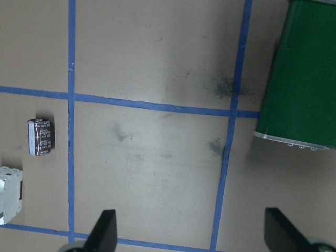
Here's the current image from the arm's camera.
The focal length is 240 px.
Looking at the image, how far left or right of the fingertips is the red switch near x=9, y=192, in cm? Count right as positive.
-25.8
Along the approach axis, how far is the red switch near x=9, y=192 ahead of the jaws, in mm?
205
